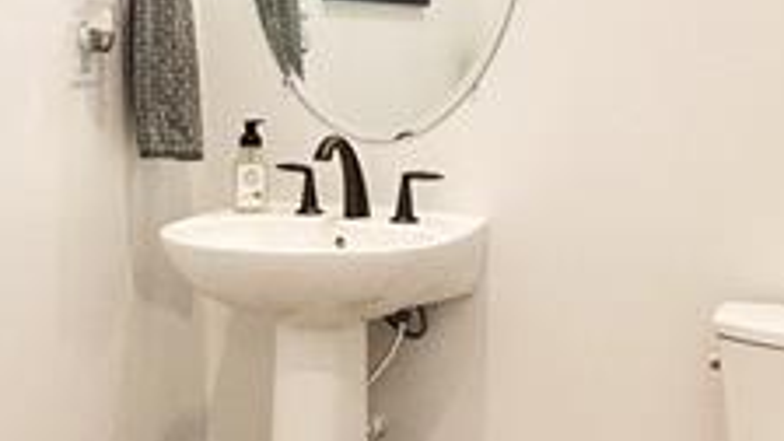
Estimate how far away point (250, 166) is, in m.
2.223
